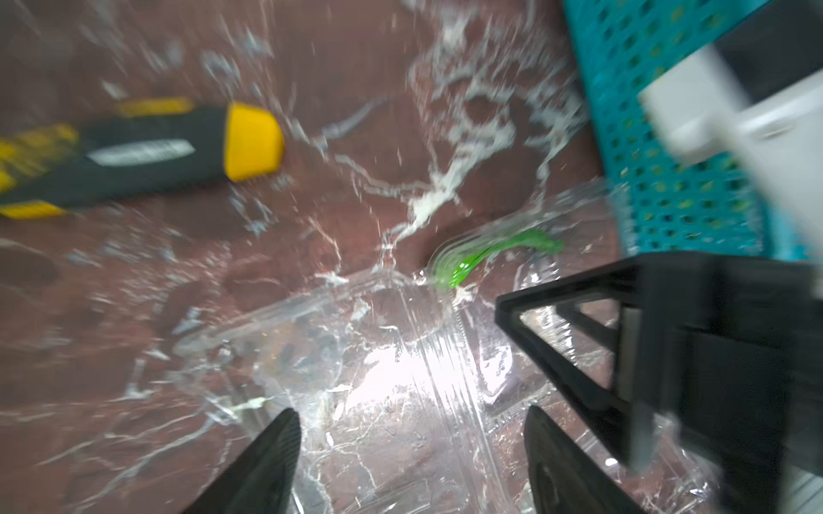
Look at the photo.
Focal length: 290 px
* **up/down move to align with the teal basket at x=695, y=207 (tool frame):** up 1.3 inches
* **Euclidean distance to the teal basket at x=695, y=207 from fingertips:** 8.4 inches
